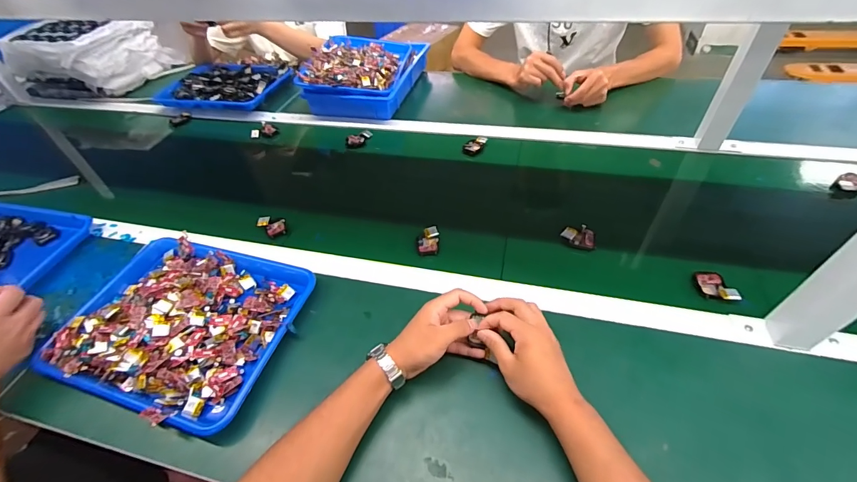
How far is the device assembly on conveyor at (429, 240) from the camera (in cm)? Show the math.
Endpoints: (428, 227), (428, 255)
Actual size ≈ 4.8 cm
Apparent size = 255 − 227 = 28 px
Focal length ≈ 380 px
Distance from the camera = focal length × actual size / apparent size = 380 × 4.8 / 28 = 65.1 cm
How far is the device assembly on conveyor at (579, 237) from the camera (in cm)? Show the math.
Endpoints: (560, 236), (594, 236)
Actual size ≈ 5.8 cm
Apparent size = 594 − 560 = 34 px
Distance from the camera = focal length × actual size / apparent size = 380 × 5.8 / 34 = 64.8 cm
